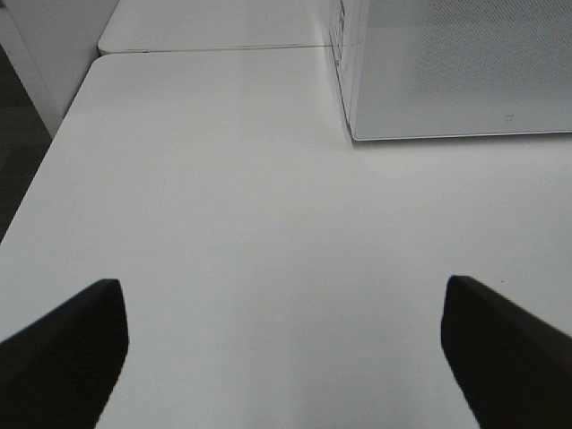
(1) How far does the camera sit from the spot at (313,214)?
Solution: 45.7 cm
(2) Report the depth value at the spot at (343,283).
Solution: 40.4 cm
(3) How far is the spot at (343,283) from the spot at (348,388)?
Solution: 9.1 cm
